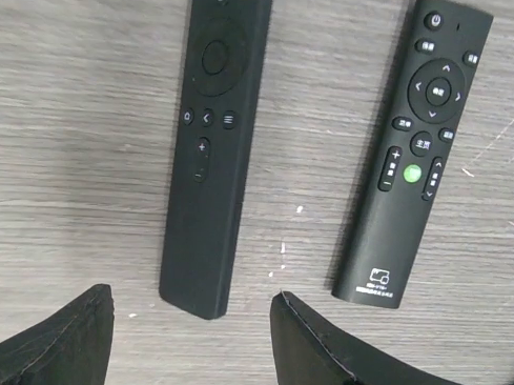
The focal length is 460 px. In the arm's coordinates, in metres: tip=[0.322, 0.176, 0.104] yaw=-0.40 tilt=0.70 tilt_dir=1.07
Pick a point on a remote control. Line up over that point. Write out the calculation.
Remote control: pixel (449, 26)
Where the gripper would land: (180, 252)
Error right in the image ≈ 0.127 m
Error up in the image ≈ 0.108 m
Image right, in the arm's axes = (cos(yaw), sin(yaw)) = (cos(-0.40), sin(-0.40)) = (0.921, -0.389)
Image up, in the arm's axes = (-sin(yaw), cos(yaw)) = (0.389, 0.921)
Move = error right * image right + error up * image up = 0.127 * (0.921, -0.389) + 0.108 * (0.389, 0.921) = (0.159, 0.050) m
Goal = tip + move = (0.322, 0.176) + (0.159, 0.050) = (0.481, 0.226) m
Length of the move = sqrt(0.159^2 + 0.050^2) = 0.167 m
Lined up before moving (within 0.02 m)? 0.167 >= 0.02, so no
